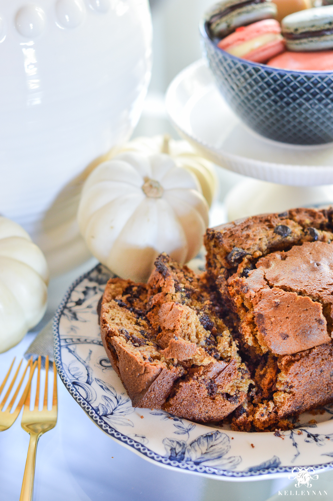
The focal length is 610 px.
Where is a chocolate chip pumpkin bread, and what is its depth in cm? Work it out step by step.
Location: (173, 344)
Edge pixels: (121, 279), (224, 416)
Span in pixels = √((224 − 121)² + (416 − 279)²) = 171 px
True span ≈ 10.2 cm
Depth = focal length × true span / span in pixels = 610 × 10.2 / 171 = 36.4 cm
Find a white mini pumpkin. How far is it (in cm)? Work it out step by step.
Location: (141, 213)
Edge pixels: (78, 219), (207, 208)
Span in pixels = √((207 − 78)² + (219 − 208)²) = 129 px
True span ≈ 9.4 cm
Depth = focal length × true span / span in pixels = 610 × 9.4 / 129 = 44.4 cm
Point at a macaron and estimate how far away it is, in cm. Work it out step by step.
Location: (255, 41)
Edge pixels: (218, 46), (282, 37)
Span in pixels = √((282 − 218)² + (46 − 37)²) = 65 px
True span ≈ 4.7 cm
Depth = focal length × true span / span in pixels = 610 × 4.7 / 65 = 44.1 cm
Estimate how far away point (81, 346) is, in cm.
38.6
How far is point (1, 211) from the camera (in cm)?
43.7
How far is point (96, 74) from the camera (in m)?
0.404
